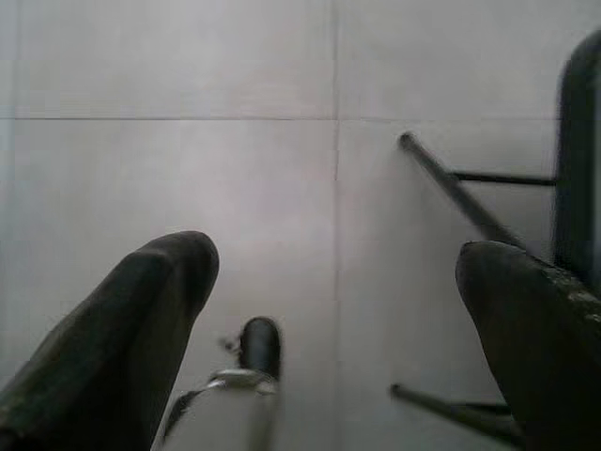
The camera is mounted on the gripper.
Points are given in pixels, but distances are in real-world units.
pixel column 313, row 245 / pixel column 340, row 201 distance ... 3.5 inches
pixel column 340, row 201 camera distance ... 26.0 inches
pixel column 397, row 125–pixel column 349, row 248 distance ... 9.2 inches
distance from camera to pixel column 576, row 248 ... 11.2 inches
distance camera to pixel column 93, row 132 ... 25.7 inches
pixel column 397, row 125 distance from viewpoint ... 26.5 inches
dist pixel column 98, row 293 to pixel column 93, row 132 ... 27.2 inches
